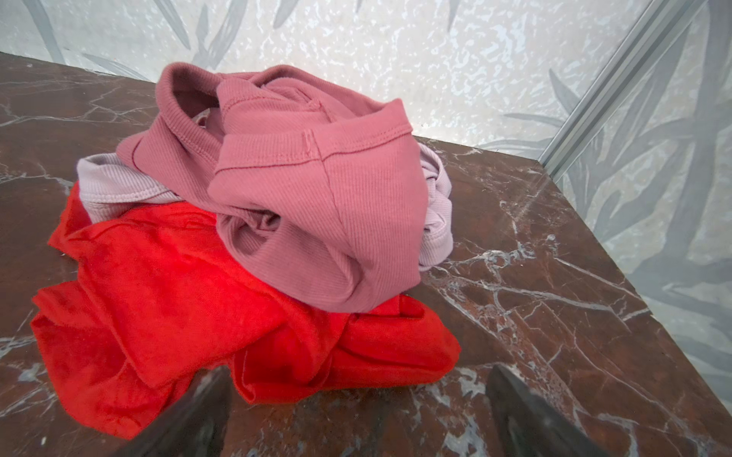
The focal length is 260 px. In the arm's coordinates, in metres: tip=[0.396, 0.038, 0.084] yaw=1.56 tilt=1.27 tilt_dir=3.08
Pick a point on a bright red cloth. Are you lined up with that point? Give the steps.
Bright red cloth: pixel (164, 310)
Where the gripper would land if lowered straight down: (333, 426)
Error right in the picture ≈ -0.094 m
Error up in the picture ≈ 0.038 m
Picture right, in the arm's axes = (cos(yaw), sin(yaw)) = (cos(1.56), sin(1.56)) = (0.011, 1.000)
Picture up, in the arm's axes = (-sin(yaw), cos(yaw)) = (-1.000, 0.011)
Move = error right × picture right + error up × picture up = -0.094 × (0.011, 1.000) + 0.038 × (-1.000, 0.011) = (-0.039, -0.094) m
New position = tip + move = (0.396, 0.038) + (-0.039, -0.094) = (0.357, -0.056) m
Length of the move = √((-0.039)² + (-0.094)²) = 0.102 m
Lined up (within 0.02 m)? 0.102 ≥ 0.02, so no
